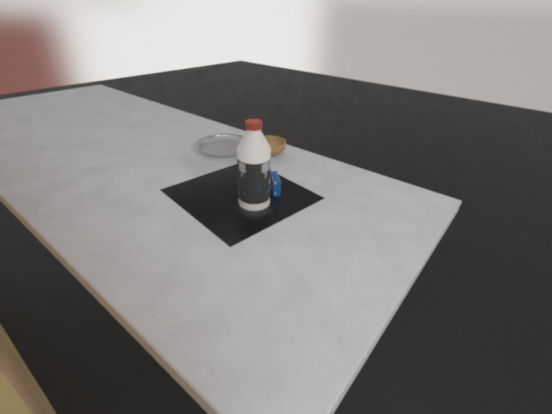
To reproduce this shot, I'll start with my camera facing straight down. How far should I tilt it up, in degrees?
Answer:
58 degrees
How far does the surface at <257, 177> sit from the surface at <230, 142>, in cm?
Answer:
38 cm
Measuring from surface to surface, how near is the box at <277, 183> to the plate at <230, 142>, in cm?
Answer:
17 cm
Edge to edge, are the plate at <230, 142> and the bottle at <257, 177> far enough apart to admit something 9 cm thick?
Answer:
yep
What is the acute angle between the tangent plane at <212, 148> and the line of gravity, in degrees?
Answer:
90 degrees
